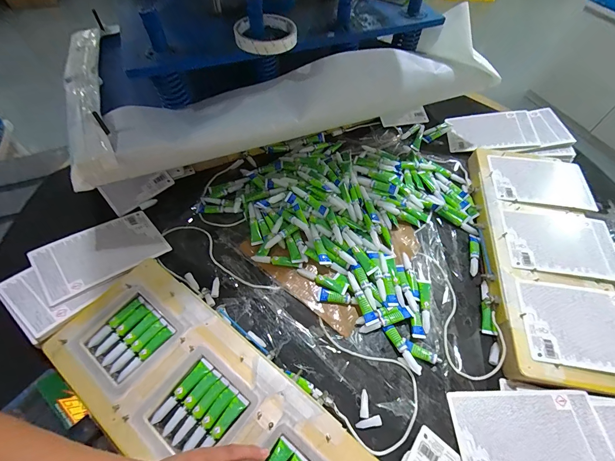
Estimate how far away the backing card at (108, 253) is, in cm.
46.5
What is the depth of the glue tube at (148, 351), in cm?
38.3
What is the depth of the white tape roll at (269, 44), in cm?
42.1
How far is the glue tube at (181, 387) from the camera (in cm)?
36.0
